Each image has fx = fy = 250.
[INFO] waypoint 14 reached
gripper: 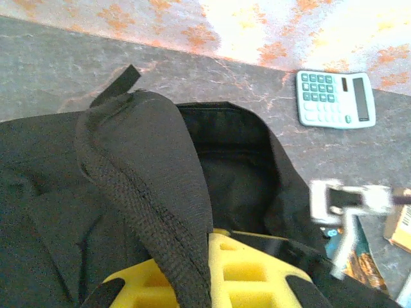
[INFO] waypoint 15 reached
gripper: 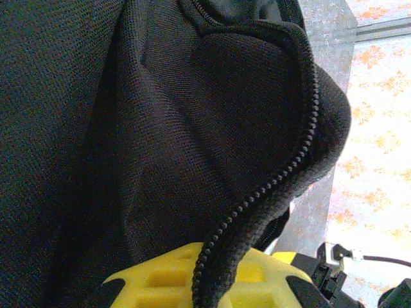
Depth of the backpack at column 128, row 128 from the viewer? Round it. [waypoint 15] approximately 4in
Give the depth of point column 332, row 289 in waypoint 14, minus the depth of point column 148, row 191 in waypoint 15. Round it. 3in
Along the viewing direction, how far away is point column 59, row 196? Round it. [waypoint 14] approximately 10in
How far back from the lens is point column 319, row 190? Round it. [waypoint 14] approximately 8in
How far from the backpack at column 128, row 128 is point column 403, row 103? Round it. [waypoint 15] approximately 28in
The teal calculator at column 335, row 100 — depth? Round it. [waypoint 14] approximately 20in
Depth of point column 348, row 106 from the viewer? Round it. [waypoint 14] approximately 20in
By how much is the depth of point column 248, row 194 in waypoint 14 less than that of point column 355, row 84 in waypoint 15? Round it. 13in
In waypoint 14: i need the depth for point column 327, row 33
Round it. approximately 17in
